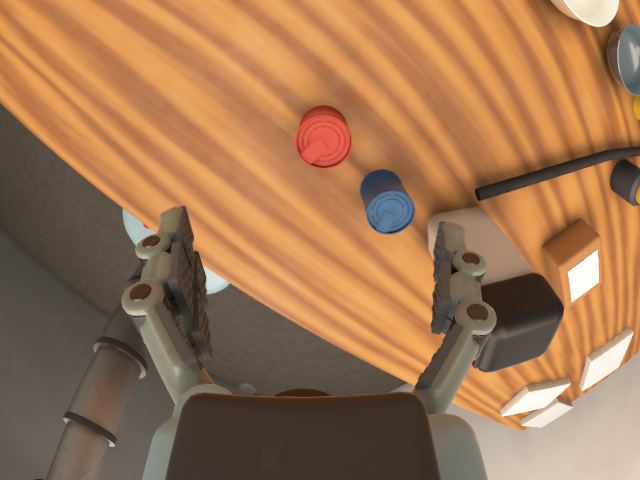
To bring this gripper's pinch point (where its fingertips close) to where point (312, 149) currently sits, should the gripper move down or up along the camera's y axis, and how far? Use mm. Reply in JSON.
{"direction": "up", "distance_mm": 83}

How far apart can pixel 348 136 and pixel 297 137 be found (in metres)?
0.046

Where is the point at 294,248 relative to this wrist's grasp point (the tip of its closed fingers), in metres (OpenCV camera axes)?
(-0.031, 0.011, 0.259)

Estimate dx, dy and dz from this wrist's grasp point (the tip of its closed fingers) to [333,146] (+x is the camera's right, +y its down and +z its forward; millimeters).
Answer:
(15, -86, 127)

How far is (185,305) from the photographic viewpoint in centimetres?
9.7

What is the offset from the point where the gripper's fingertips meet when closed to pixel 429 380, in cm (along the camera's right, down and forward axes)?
(3.1, 3.7, -7.3)

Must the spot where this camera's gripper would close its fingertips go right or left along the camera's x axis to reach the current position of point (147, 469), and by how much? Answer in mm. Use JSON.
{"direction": "left", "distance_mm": 30}

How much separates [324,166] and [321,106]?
2.84 inches

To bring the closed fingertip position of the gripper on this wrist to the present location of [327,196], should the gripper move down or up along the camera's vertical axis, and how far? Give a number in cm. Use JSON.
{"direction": "up", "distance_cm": 5.2}

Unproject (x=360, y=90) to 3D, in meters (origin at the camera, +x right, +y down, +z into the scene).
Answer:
(0.042, -0.156, 0.293)

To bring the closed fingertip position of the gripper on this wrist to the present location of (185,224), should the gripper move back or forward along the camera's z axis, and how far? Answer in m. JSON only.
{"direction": "back", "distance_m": 0.022}

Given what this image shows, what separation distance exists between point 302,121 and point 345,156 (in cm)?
5.6

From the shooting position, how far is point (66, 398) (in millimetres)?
1085

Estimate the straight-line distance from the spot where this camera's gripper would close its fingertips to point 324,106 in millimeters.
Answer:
207

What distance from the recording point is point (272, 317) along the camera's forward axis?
156.9cm

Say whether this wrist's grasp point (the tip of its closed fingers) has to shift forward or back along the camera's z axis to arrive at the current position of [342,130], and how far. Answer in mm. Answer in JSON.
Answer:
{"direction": "forward", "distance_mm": 118}

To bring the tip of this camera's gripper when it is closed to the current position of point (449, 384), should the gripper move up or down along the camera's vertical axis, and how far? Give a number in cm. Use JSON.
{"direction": "down", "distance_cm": 4.0}

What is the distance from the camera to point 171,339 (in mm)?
70

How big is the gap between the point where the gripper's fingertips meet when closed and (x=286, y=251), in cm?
26.5

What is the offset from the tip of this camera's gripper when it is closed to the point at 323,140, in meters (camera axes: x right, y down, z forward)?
(0.005, -0.091, 0.124)
